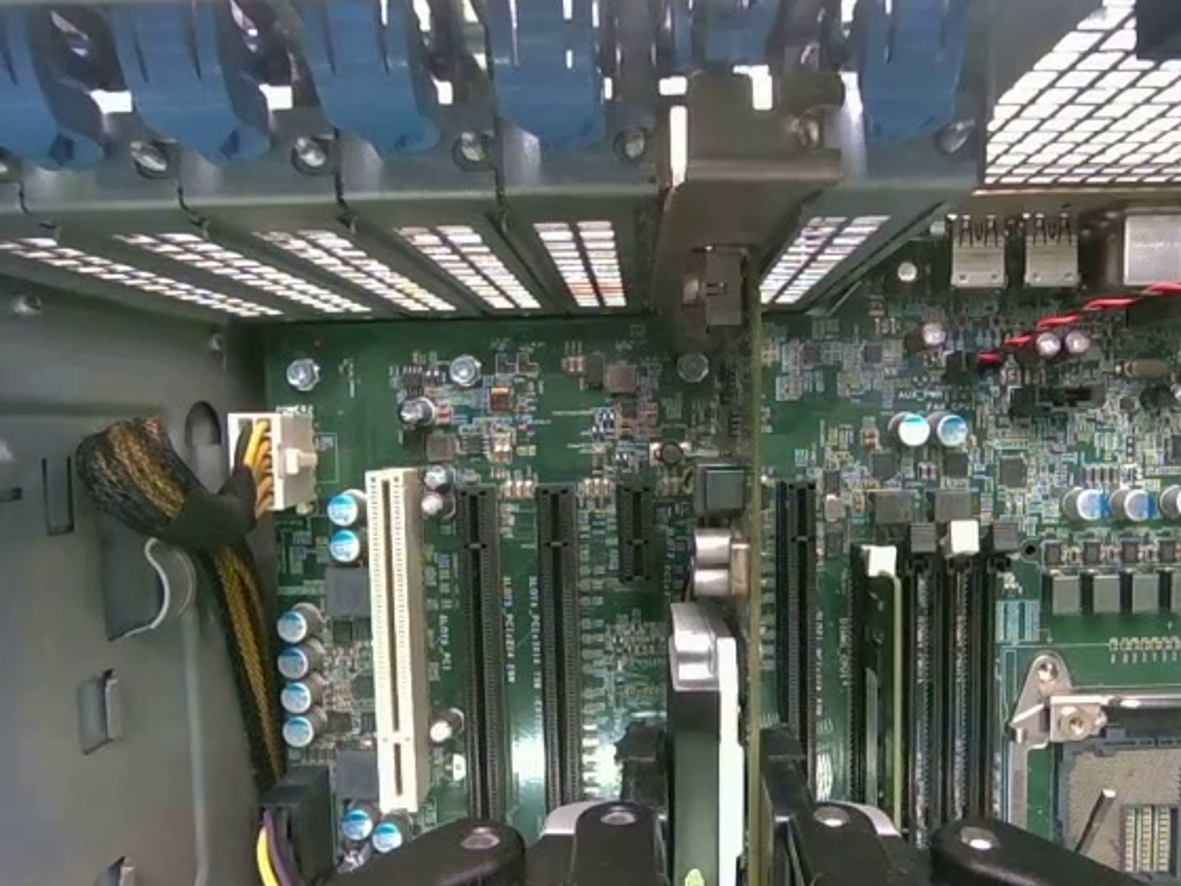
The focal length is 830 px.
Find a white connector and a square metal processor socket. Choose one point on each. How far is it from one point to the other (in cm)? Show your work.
White connector: at (399, 606), depth ≈ 20.6 cm
Square metal processor socket: at (1137, 777), depth ≈ 22.0 cm
Offset in the image plane ≈ 19.9 cm
Depth offset = 22.0 - 20.6 = 1.4 cm
Total distance = √(offset in the image plane² + depth offset²) = √(19.9² + 1.4²) = 19.9 cm
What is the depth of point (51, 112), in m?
0.093
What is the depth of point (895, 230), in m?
0.133
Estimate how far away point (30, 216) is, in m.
0.108
